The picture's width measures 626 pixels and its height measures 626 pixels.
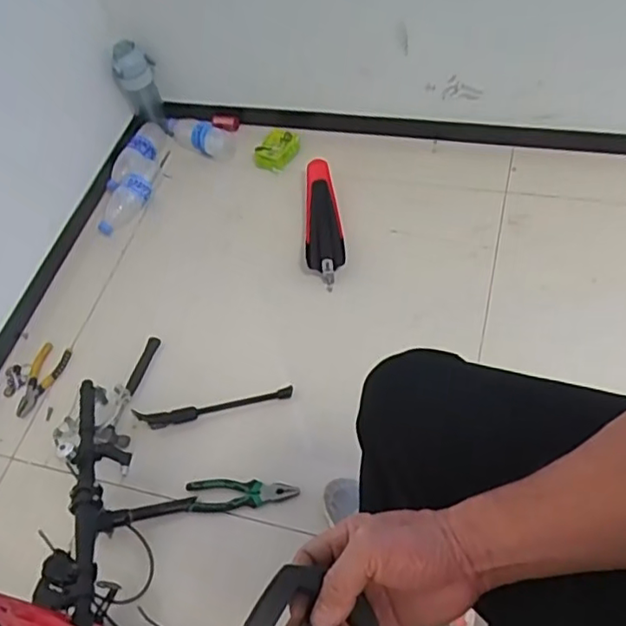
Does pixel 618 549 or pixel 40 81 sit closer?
pixel 618 549

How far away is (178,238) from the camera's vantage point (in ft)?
4.34

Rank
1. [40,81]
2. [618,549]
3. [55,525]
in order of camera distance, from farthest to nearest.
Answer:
[40,81], [55,525], [618,549]

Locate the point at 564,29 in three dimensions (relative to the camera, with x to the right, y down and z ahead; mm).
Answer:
(348, -391, 866)

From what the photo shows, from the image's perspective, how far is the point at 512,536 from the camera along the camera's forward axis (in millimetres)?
386

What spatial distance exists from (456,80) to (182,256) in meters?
0.66

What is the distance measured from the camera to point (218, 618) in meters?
0.93

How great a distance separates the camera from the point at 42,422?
1117 mm

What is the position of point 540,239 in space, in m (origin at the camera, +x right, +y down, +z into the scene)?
(0.456, -0.146, 1.233)

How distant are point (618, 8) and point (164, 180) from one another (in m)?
0.96

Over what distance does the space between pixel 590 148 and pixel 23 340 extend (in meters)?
1.23

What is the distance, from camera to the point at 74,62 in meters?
1.23

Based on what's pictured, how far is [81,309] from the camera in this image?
1.24 metres

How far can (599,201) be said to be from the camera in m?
1.25

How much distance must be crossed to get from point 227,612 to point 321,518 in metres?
0.20

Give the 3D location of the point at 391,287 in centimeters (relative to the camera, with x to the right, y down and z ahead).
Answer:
(15.3, -4.9, 119.6)

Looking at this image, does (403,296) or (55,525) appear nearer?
(55,525)

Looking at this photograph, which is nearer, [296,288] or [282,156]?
[296,288]

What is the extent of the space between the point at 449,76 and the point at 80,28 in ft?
2.37

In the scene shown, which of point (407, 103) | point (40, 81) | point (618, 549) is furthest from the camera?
point (407, 103)

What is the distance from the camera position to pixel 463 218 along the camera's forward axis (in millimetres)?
1275

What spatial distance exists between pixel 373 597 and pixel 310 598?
5.1cm

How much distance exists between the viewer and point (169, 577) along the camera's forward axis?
948 millimetres
